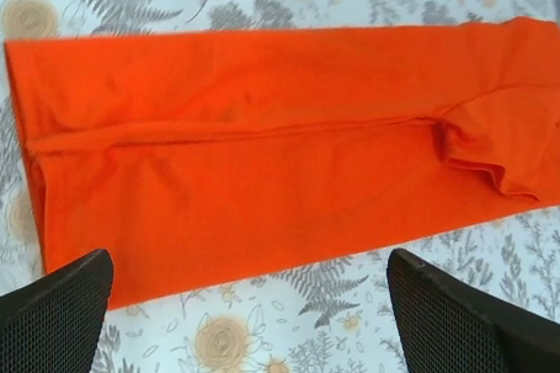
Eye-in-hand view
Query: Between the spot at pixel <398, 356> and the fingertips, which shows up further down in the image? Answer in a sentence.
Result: In the image, the spot at pixel <398, 356> appears further down.
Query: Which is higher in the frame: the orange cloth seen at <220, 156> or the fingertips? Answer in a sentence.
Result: The orange cloth seen at <220, 156> is higher in the frame.
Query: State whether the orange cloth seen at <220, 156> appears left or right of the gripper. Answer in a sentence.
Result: The lateral correction needed for the orange cloth seen at <220, 156> is to the left.
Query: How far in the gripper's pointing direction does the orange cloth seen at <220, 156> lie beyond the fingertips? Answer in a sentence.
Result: The approach-axis offset between the TCP and the orange cloth seen at <220, 156> is 204mm.
